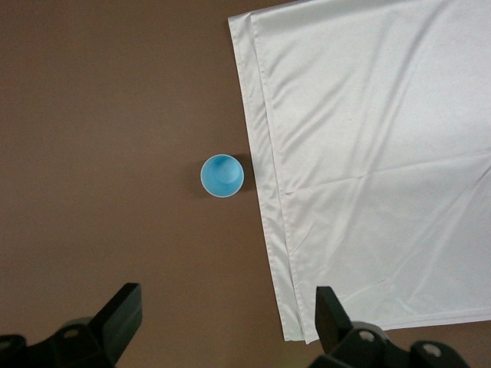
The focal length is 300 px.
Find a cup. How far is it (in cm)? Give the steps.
Position in the image: (223, 175)
Endpoints: (200, 175), (244, 175)
Span in the image = 244 - 200 = 44 px
Actual span ≈ 8.6 cm
Depth = focal length × actual span / span in the image = 300 × 8.6 / 44 = 58.6 cm
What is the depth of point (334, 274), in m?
0.631
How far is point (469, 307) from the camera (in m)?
0.633
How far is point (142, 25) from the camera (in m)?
0.562
